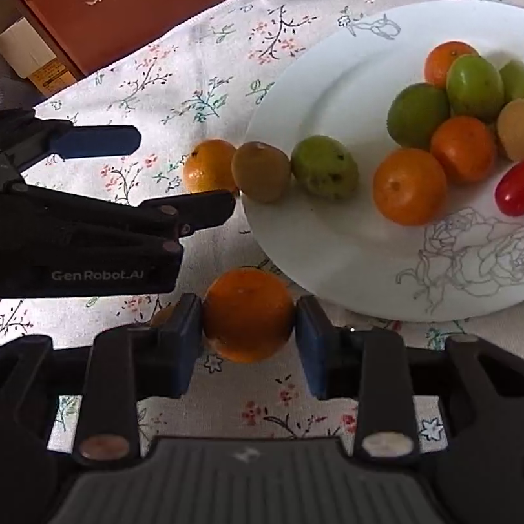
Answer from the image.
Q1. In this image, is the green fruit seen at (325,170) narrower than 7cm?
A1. yes

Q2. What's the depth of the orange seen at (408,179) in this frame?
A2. 18.8cm from the camera.

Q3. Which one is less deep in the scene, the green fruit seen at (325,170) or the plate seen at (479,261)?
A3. The plate is nearer the lens.

